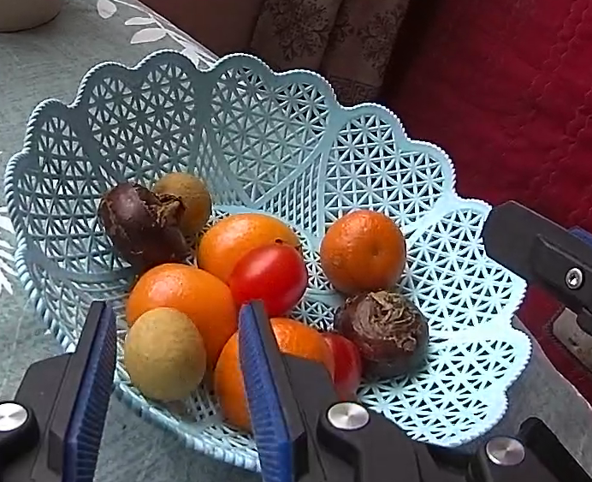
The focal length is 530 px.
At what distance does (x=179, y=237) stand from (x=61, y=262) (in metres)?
0.046

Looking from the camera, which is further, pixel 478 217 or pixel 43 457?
pixel 478 217

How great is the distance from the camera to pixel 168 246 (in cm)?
19.2

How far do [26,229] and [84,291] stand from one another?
34 mm

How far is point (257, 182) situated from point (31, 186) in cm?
13.3

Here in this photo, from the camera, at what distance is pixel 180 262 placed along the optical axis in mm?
199

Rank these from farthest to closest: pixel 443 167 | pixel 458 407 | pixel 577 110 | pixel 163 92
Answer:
pixel 577 110 → pixel 443 167 → pixel 163 92 → pixel 458 407

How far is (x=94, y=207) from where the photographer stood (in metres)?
0.210

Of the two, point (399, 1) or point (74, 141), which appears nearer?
point (74, 141)

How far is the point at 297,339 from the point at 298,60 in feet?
2.742

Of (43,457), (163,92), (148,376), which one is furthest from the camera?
(163,92)

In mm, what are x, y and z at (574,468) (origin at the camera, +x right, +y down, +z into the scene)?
(131, 103, 199)

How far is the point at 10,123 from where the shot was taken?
0.804ft

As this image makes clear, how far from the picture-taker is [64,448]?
0.230ft

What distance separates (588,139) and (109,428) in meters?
0.965

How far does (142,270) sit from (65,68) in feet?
0.586

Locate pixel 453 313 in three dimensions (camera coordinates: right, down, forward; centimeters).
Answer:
(7.4, 3.4, 23.7)

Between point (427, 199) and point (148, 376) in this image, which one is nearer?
point (148, 376)

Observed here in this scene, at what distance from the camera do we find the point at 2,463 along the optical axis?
0.064m

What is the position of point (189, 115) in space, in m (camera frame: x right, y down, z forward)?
(-0.054, -0.064, 0.259)

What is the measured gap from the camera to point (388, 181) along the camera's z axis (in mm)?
283

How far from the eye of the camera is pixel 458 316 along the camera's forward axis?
0.770 feet

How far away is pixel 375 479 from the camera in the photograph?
70 millimetres
